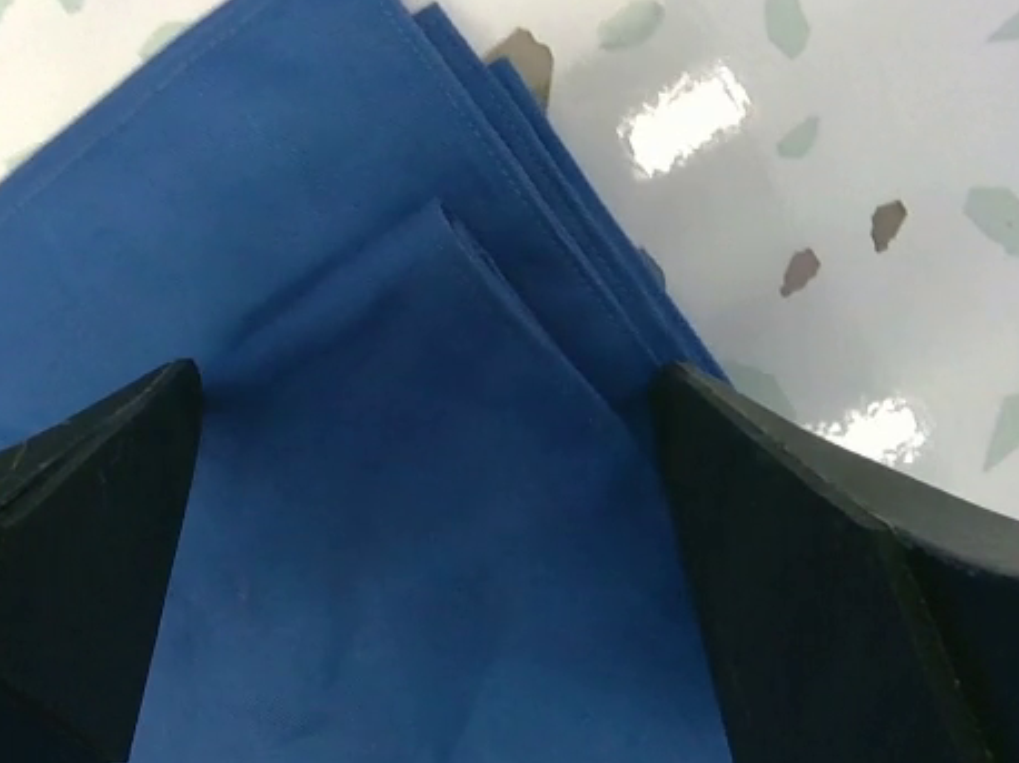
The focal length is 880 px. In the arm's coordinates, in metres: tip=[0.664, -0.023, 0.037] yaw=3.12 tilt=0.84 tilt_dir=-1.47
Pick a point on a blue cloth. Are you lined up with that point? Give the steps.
Blue cloth: pixel (230, 216)
Going straight down, the gripper lands at: (426, 384)
Gap right in the image ≈ -0.037 m
Gap up in the image ≈ 0.029 m
Image right, in the arm's axes = (cos(yaw), sin(yaw)) = (cos(3.12), sin(3.12)) = (-1.000, 0.022)
Image up, in the arm's axes = (-sin(yaw), cos(yaw)) = (-0.022, -1.000)
Move = gap right * image right + gap up * image up = -0.037 * (-1.000, 0.022) + 0.029 * (-0.022, -1.000) = (0.036, -0.030) m
New position = tip + move = (0.664, -0.023) + (0.036, -0.030) = (0.700, -0.053) m
Length of the move = sqrt(0.036^2 + (-0.030)^2) = 0.047 m
Lined up (within 0.02 m)? 0.047 >= 0.02, so no
